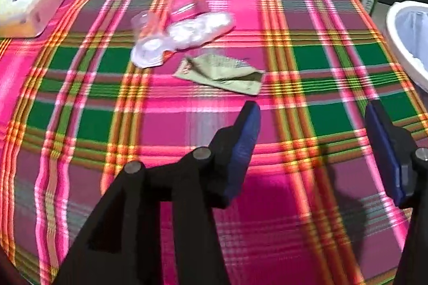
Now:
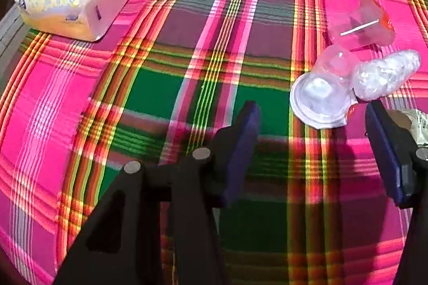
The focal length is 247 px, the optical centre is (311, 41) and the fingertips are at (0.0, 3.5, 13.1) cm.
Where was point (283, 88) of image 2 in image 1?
[129, 47]
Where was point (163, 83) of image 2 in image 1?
[69, 51]
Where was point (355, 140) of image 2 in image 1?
[166, 75]
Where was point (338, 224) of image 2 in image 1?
[141, 127]
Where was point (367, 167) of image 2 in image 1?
[167, 92]
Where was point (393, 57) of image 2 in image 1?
[200, 17]
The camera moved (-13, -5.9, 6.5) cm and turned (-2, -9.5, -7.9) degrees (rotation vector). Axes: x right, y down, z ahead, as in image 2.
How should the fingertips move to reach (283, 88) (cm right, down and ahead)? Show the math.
Same point in image 1: (129, 47)
Lens distortion: too large to triangulate
Depth ≈ 17.0 cm
Right of the camera = (x − centre x) × depth ÷ focal length = (283 − 311) × 17.0 ÷ 247 = -1.9 cm
Down from the camera = (y − centre y) × depth ÷ focal length = (88 − 41) × 17.0 ÷ 247 = 3.2 cm
From the fingertips = (right, down, depth) − fingertips = (-1.9, 3.2, 17.0) − (0.0, 3.5, 13.1) = (-1.9, -0.3, 3.9) cm
Would closing now pinch that exact spot? no
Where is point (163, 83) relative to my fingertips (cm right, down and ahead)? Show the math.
Same point in image 1: (69, 51)
Lens distortion: too large to triangulate
Depth ≈ 14.7 cm
Right of the camera ≈ -10.2 cm
Down from the camera ≈ 2.8 cm
From the fingertips = (right, down, depth) − fingertips = (-10.2, 2.8, 14.7) − (0.0, 3.5, 13.1) = (-10.2, -0.7, 1.6) cm
Would closing now pinch that exact spot? no
